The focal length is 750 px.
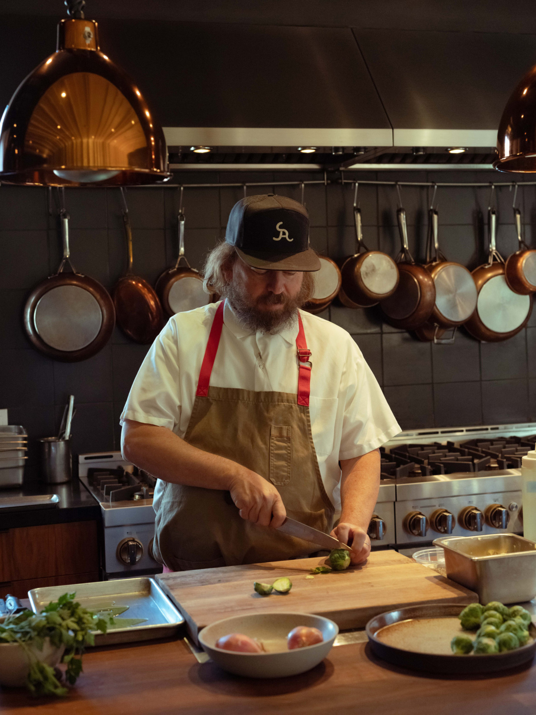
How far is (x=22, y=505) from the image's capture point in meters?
2.36

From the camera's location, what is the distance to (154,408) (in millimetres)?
1687

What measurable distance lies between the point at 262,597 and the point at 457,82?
2.03 meters

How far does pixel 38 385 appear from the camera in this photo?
2.88 meters

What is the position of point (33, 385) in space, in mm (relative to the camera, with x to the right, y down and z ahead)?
(-892, 107, 2873)

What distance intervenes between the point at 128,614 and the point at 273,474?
1.60 ft

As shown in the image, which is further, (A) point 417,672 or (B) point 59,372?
(B) point 59,372

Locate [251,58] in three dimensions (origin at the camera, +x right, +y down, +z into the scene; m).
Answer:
(-0.06, -0.99, 2.50)

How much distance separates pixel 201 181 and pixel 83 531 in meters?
1.46

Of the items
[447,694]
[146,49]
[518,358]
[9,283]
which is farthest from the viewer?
[518,358]

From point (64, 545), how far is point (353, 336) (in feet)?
4.75

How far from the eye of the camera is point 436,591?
4.38ft

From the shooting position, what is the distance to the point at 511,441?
3160 millimetres

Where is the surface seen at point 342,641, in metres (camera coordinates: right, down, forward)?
(0.12, 0.45, 1.20)

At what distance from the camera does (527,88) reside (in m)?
1.27

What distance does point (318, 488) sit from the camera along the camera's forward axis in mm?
1733

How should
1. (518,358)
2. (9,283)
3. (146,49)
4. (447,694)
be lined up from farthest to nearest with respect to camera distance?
1. (518,358)
2. (9,283)
3. (146,49)
4. (447,694)

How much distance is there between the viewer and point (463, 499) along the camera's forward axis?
8.72 feet

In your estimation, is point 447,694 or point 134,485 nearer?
point 447,694

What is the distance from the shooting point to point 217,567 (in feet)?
5.22

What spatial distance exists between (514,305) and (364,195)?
31.9 inches

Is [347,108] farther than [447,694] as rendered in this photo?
Yes

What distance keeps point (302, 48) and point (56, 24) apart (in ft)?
2.64
